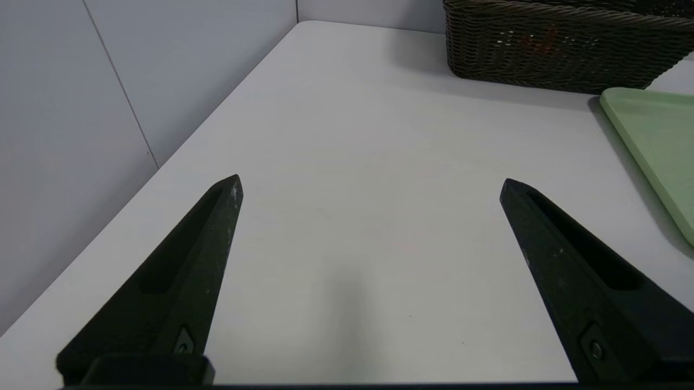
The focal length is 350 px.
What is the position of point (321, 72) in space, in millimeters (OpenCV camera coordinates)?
(-32, -160, 448)

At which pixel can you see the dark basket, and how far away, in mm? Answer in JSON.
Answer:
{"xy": [552, 48], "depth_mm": 387}

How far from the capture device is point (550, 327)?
0.207 m

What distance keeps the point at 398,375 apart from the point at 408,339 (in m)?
0.021

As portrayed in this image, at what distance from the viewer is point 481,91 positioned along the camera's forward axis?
425 mm

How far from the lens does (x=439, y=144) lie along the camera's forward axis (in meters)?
0.340

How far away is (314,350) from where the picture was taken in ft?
0.640

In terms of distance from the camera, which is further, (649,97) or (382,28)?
(382,28)

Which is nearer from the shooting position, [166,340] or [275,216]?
[166,340]

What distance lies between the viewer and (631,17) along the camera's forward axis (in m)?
0.339

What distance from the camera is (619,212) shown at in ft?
0.915

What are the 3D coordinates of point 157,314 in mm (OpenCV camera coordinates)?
(-37, 23, 68)

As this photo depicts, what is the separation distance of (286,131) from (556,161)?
26.0 centimetres

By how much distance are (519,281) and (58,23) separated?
33.7 cm

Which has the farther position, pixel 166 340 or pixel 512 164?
pixel 512 164

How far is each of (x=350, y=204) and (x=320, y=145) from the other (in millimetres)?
82

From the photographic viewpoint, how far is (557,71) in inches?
16.24

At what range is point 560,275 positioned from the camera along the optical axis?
0.295ft
